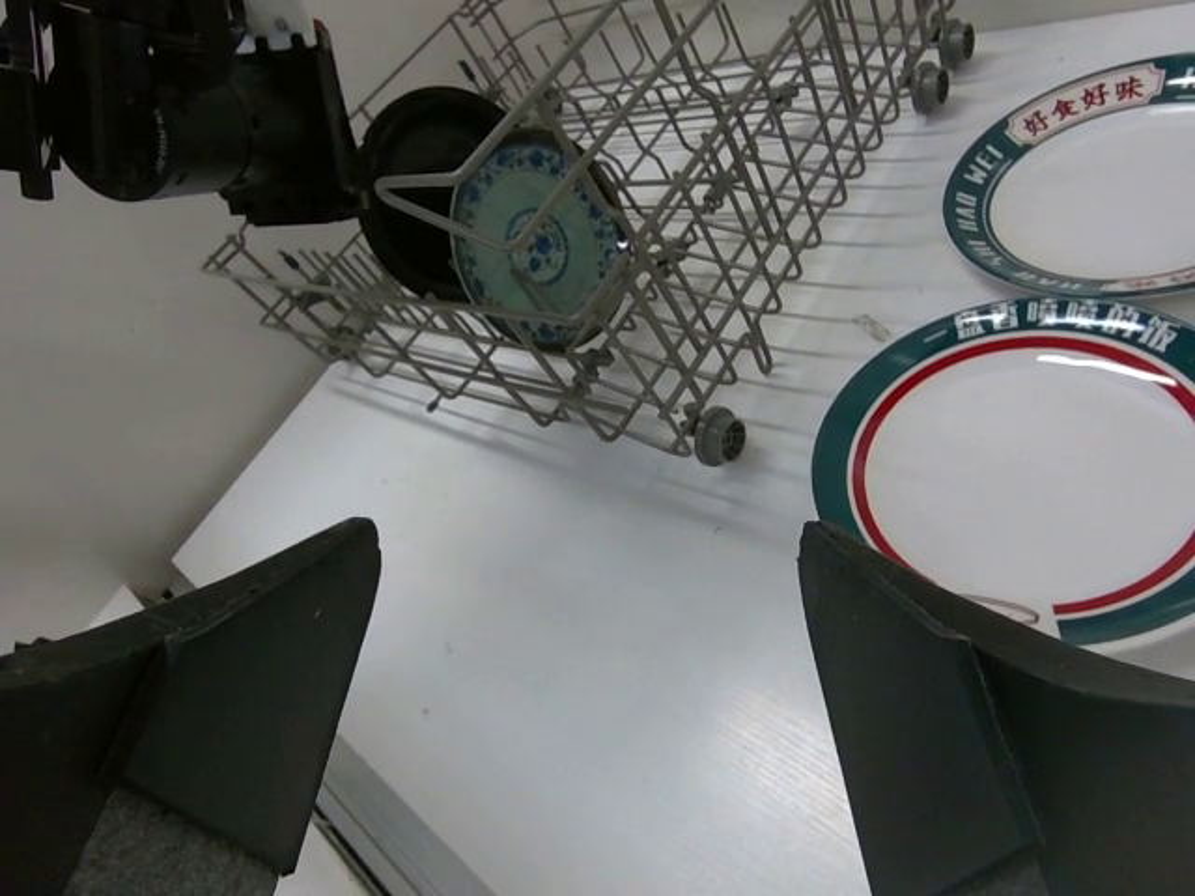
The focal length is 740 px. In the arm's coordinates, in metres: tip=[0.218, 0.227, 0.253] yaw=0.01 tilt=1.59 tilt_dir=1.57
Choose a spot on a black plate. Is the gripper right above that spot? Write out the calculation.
Black plate: pixel (434, 126)
Going straight down, the gripper lands at: (873, 816)
Gap right in the image ≈ -0.131 m
Gap up in the image ≈ 0.351 m
Image right, in the arm's axes = (cos(yaw), sin(yaw)) = (cos(0.01), sin(0.01)) = (1.000, 0.010)
Image up, in the arm's axes = (-sin(yaw), cos(yaw)) = (-0.010, 1.000)
Move = gap right * image right + gap up * image up = -0.131 * (1.000, 0.010) + 0.351 * (-0.010, 1.000) = (-0.135, 0.350) m
Goal = tip + move = (0.218, 0.227) + (-0.135, 0.350) = (0.083, 0.577) m
Distance to move = sqrt((-0.135)^2 + 0.350^2) = 0.375 m
Lined up (within 0.02 m)? 0.375 >= 0.02, so no
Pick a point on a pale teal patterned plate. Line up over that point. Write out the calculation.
Pale teal patterned plate: pixel (570, 256)
Going straight down, the gripper lands at: (873, 816)
Gap right in the image ≈ -0.109 m
Gap up in the image ≈ 0.356 m
Image right, in the arm's axes = (cos(yaw), sin(yaw)) = (cos(0.01), sin(0.01)) = (1.000, 0.010)
Image up, in the arm's axes = (-sin(yaw), cos(yaw)) = (-0.010, 1.000)
Move = gap right * image right + gap up * image up = -0.109 * (1.000, 0.010) + 0.356 * (-0.010, 1.000) = (-0.113, 0.355) m
Goal = tip + move = (0.218, 0.227) + (-0.113, 0.355) = (0.105, 0.582) m
Distance to move = sqrt((-0.113)^2 + 0.355^2) = 0.373 m
Lined up before moving (within 0.02 m)? 0.373 >= 0.02, so no
